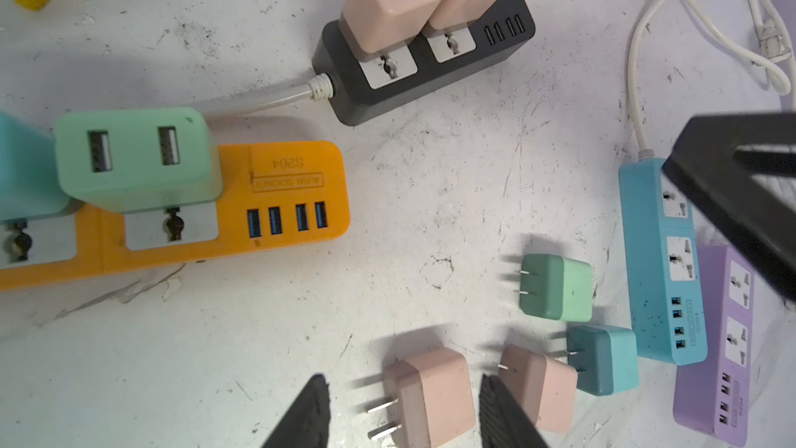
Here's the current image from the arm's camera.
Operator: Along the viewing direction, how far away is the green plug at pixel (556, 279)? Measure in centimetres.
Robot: 24 cm
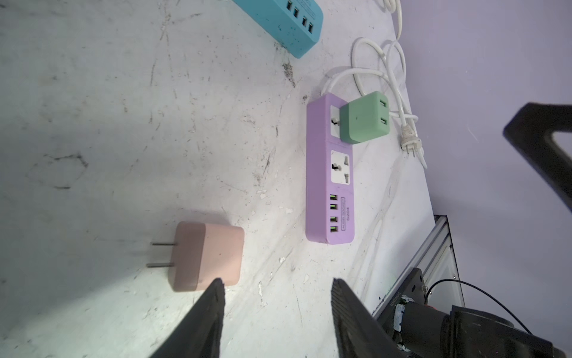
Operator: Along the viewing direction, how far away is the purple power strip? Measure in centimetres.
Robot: 22 cm
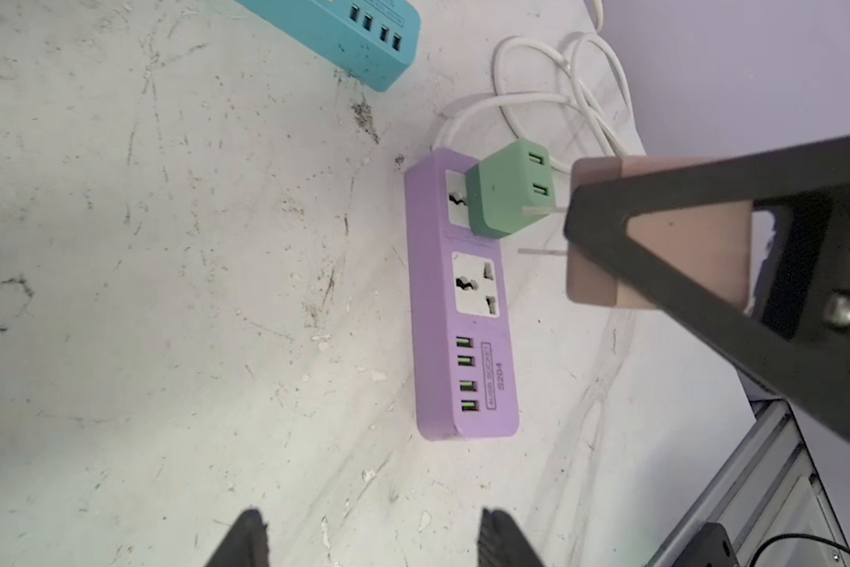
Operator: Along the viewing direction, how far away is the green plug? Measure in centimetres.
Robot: 30 cm
